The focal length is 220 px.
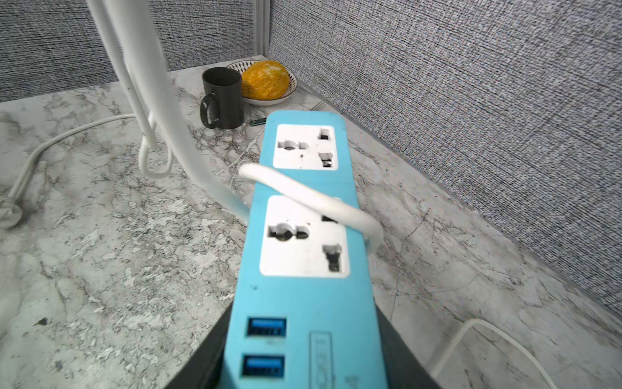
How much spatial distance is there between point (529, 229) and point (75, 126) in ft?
3.004

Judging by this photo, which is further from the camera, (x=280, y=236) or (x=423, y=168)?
(x=423, y=168)

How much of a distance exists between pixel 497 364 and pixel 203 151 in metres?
0.594

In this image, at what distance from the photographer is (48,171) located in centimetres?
38.3

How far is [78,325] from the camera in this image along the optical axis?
25.9 cm

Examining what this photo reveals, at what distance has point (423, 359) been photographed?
290 mm

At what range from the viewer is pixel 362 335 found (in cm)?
6.4

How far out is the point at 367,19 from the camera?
0.514 m

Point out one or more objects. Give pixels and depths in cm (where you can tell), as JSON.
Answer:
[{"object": "cord", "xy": [312, 198]}, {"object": "bowl", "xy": [289, 91], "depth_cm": 60.6}, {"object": "dark mug", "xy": [224, 98], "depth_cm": 46.7}]

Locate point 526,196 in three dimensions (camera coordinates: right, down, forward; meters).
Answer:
(0.394, 0.013, 0.382)

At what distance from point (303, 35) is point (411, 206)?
22.55 inches

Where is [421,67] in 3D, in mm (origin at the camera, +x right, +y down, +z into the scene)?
(245, -233, 448)

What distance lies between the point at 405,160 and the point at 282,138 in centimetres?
50.4

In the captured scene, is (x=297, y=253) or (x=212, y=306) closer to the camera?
(x=297, y=253)

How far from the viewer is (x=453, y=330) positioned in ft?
1.044

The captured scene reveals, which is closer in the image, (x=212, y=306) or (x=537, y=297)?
(x=212, y=306)

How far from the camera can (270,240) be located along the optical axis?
8.3 centimetres

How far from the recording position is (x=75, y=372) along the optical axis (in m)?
0.234
